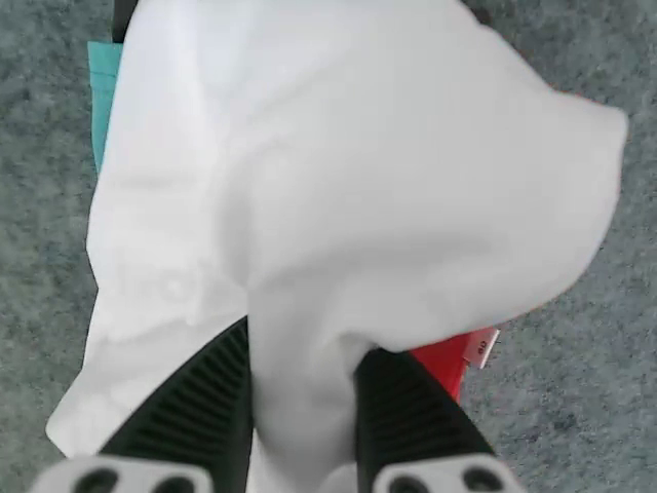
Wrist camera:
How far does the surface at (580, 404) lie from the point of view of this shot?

approx. 10.2 in

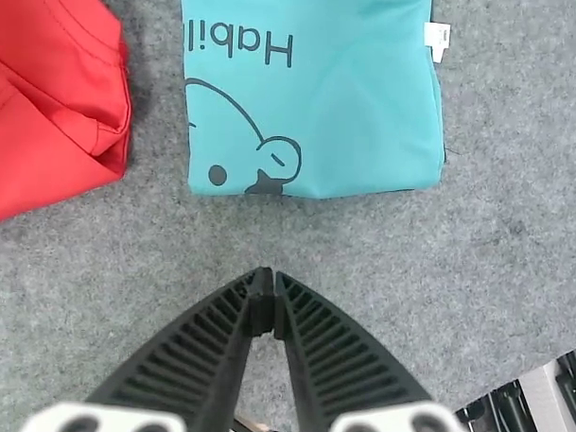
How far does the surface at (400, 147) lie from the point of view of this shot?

approx. 9.4 in

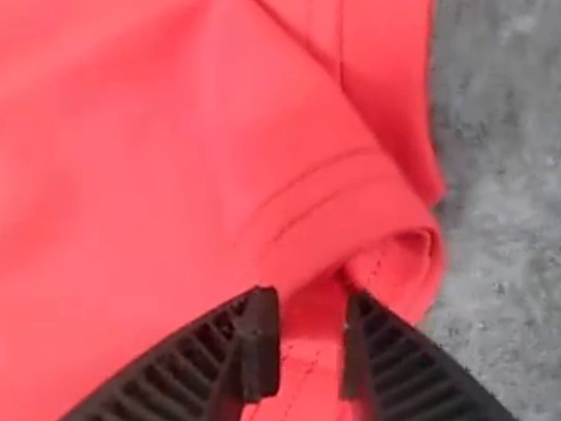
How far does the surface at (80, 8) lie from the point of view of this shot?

approx. 6.2 in

